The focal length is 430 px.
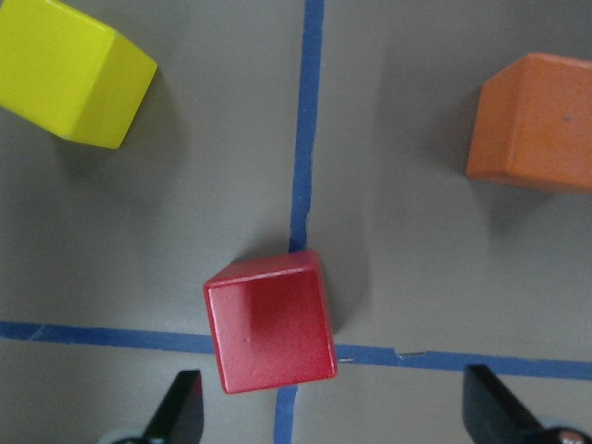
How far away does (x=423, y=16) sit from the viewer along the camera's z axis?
0.704 feet

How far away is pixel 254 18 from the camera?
8.56 inches

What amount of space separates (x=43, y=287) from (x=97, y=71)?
12.5 cm

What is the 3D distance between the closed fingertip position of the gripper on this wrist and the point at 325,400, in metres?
0.08

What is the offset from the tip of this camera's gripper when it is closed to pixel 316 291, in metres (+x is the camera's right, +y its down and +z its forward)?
(-0.004, -0.029, 0.017)

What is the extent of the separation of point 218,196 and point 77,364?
4.76 inches

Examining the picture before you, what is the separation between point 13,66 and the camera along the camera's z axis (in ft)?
0.57

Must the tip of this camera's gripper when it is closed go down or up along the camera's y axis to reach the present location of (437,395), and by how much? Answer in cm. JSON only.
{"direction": "down", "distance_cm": 3.4}

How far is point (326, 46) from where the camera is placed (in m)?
0.22

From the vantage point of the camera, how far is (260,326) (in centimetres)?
17.8

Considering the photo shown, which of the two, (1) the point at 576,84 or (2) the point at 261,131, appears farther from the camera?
(2) the point at 261,131

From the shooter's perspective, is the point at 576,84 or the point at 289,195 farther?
the point at 289,195

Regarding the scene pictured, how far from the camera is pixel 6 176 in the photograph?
0.23m

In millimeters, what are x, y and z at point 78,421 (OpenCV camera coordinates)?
(-121, 110, 236)

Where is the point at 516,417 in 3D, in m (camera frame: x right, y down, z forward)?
(0.057, 0.051, 0.111)

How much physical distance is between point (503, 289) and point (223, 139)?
165 mm

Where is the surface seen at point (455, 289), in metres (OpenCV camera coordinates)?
(0.082, 0.035, 0.224)

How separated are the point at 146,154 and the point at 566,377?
0.25 metres

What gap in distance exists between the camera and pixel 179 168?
0.22 meters

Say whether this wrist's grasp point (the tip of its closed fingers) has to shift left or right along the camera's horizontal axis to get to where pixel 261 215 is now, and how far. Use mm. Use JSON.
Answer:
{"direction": "left", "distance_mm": 31}

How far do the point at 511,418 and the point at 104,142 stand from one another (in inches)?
7.69

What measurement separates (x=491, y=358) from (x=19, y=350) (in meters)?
0.25

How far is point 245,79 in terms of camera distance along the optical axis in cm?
22.0

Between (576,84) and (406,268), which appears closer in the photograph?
(576,84)

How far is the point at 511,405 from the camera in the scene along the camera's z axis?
11.6 centimetres
